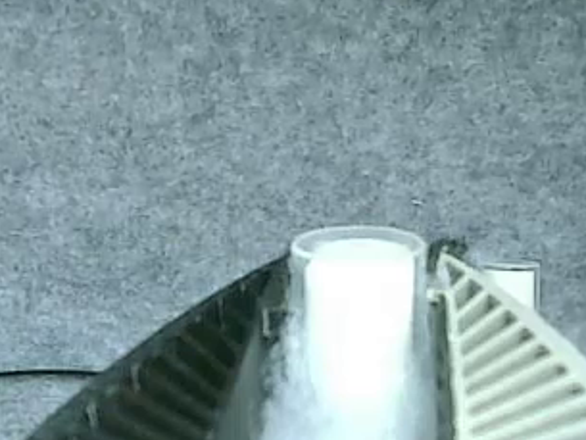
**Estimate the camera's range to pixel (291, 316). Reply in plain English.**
The z-distance from the camera to pixel (291, 316) is 13.3 cm.

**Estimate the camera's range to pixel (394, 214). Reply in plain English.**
The z-distance from the camera to pixel (394, 214) is 25.1 cm.

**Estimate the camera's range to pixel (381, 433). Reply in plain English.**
The z-distance from the camera to pixel (381, 433) is 12.5 cm.

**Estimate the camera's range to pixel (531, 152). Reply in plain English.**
The z-distance from the camera to pixel (531, 152) is 24.5 cm.

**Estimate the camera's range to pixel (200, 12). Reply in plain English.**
The z-distance from the camera to pixel (200, 12) is 25.3 cm.

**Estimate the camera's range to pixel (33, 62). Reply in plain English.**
The z-distance from the camera to pixel (33, 62) is 26.1 cm.

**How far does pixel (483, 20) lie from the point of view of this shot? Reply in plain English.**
In this image, the depth of pixel (483, 20) is roughly 24.4 cm.

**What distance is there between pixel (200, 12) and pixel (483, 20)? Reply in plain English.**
The direct distance between pixel (200, 12) and pixel (483, 20) works out to 8.2 cm.

